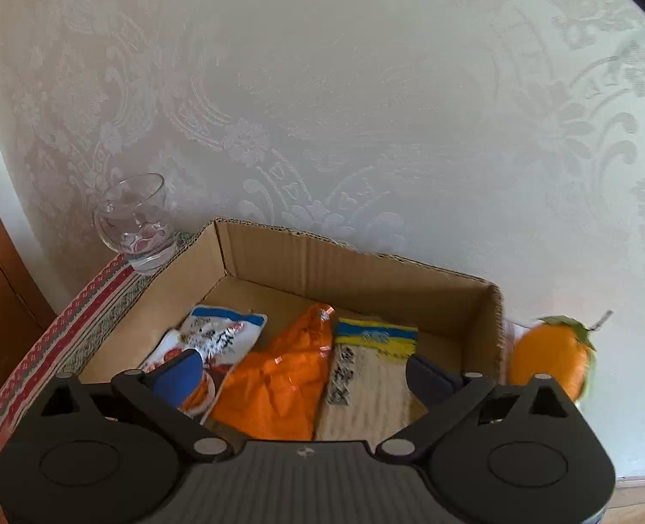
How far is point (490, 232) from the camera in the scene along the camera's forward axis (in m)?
0.243

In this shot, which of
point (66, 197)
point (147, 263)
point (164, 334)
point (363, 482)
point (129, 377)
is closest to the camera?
point (363, 482)

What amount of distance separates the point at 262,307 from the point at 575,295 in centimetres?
31.1

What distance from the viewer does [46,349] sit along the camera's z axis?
234mm

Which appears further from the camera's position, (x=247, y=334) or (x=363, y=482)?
(x=247, y=334)

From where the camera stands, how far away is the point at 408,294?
251mm

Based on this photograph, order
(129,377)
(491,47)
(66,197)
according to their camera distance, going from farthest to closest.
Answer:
(66,197) → (491,47) → (129,377)

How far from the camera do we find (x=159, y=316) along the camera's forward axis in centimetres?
22.7

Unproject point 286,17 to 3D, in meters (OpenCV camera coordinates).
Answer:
(-0.024, -0.184, 0.186)

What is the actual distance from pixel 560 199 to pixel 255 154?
0.266m

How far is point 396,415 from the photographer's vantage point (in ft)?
0.622

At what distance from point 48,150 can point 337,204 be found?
0.509 metres

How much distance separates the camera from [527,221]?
8.79 inches

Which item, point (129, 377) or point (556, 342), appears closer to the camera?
point (129, 377)

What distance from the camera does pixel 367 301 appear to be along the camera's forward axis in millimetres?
270

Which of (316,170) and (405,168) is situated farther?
(316,170)

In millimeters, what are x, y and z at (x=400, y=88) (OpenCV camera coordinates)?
(57, -125, 200)

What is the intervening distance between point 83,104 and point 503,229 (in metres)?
0.499

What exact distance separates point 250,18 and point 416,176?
18.5 centimetres

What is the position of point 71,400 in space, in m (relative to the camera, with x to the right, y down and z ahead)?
(-0.069, 0.038, 0.061)

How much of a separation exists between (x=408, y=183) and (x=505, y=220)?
0.088m

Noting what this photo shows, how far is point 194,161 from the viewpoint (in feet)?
0.987

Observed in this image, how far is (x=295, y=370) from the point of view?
0.210 metres
